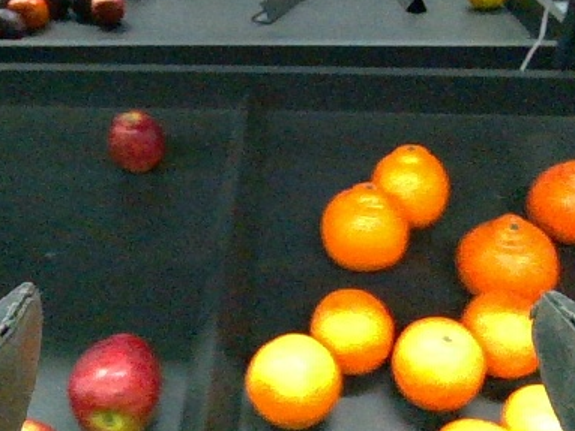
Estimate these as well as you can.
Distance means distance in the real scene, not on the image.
(1) Report the point-to-point distance between the point at [412, 422] and the point at [165, 144]. Round it. Spell it out.
Solution: Fifty-three centimetres
(2) How far away does the point at [559, 388] sit from the point where this was shot? Round it. Spell it out.
Solution: Ten centimetres
(3) distance camera the point at [412, 422]
Round it. Spell it out.
Solution: Fifty-three centimetres
(4) i need the depth for the point at [165, 144]
Round it. Spell it out.
Solution: Eighty-eight centimetres
